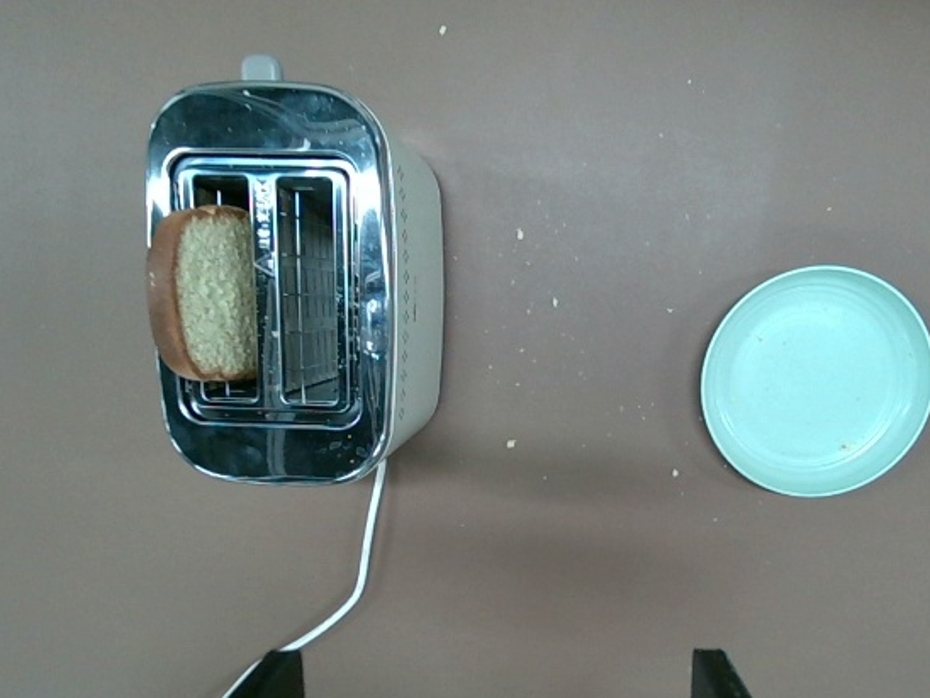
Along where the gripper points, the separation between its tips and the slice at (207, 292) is 23.0 cm.
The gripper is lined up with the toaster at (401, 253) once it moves 7.9 cm left and 14.1 cm up.
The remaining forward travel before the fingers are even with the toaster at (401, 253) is 26.4 cm.
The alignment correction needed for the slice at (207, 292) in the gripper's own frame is 18.6 cm left and 11.4 cm up.
